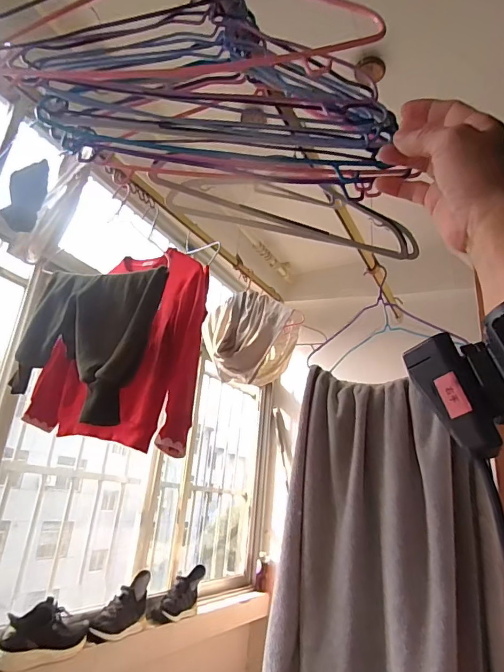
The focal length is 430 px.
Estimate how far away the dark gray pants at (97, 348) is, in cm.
83.0
